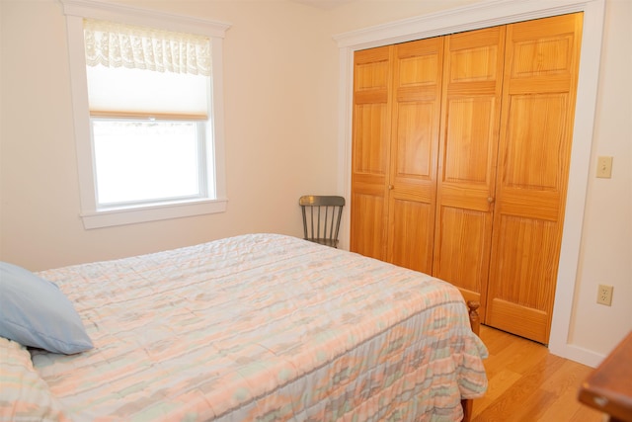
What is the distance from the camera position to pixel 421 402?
68.2 inches

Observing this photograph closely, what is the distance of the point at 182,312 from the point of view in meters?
1.64

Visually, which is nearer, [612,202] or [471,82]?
[612,202]

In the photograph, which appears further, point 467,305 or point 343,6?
point 343,6

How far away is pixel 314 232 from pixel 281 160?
0.81m

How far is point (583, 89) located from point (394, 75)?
4.67 ft

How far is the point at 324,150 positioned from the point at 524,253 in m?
1.98

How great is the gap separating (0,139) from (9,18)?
27.1 inches

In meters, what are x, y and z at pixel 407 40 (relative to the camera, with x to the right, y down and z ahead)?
(0.73, -1.36, 3.36)

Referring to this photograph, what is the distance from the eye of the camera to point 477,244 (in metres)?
3.12

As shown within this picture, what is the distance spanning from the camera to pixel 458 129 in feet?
10.3

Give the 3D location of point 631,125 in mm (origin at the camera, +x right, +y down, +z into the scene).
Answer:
(1752, -477, 2350)

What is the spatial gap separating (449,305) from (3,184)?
257cm

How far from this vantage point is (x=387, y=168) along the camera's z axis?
11.9ft

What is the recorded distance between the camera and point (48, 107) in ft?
8.52

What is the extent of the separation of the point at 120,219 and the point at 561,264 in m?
2.94

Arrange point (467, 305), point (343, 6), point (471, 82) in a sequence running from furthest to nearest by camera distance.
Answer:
point (343, 6) → point (471, 82) → point (467, 305)

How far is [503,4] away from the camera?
275 centimetres

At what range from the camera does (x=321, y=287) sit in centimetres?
190

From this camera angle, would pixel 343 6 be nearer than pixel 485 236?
No

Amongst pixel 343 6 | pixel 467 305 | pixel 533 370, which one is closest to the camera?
pixel 467 305

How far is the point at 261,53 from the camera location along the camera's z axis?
3.53m

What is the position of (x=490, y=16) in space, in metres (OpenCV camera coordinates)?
(1.17, -1.30, 2.84)
